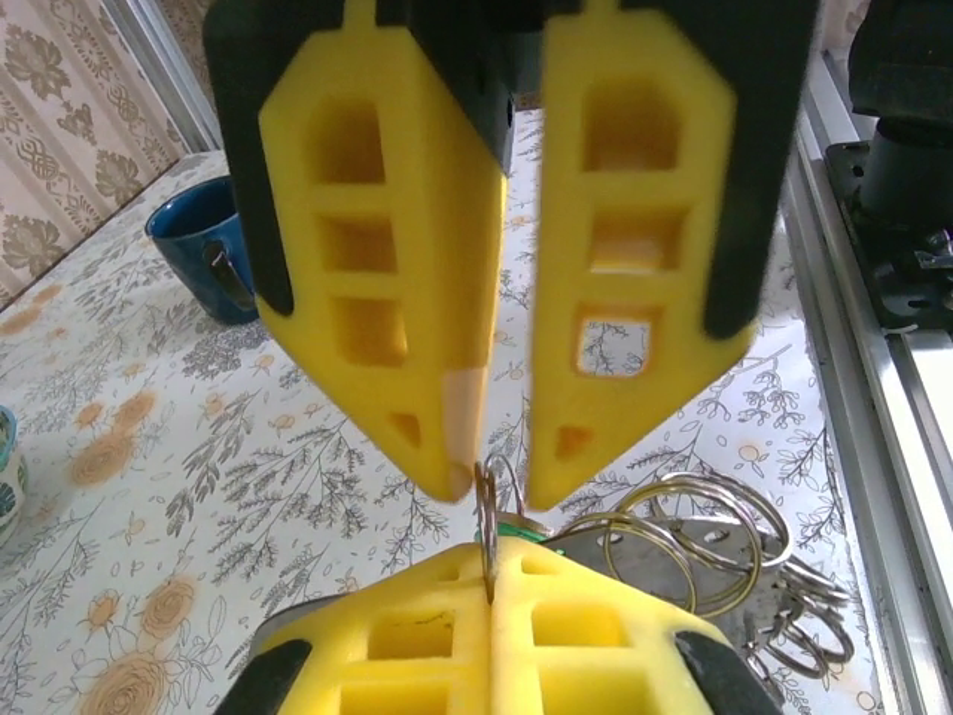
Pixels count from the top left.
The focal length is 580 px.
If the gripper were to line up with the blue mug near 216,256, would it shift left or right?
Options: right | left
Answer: left
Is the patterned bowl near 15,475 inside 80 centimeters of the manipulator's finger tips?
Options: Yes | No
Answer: Yes
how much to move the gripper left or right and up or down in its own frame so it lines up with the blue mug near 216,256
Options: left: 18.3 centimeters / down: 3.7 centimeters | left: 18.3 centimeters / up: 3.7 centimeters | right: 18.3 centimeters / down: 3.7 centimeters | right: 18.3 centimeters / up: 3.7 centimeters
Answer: left: 18.3 centimeters / down: 3.7 centimeters
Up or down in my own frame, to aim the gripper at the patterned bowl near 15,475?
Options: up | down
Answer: down
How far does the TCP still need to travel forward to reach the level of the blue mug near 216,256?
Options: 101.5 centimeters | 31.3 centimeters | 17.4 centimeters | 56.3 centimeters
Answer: 31.3 centimeters
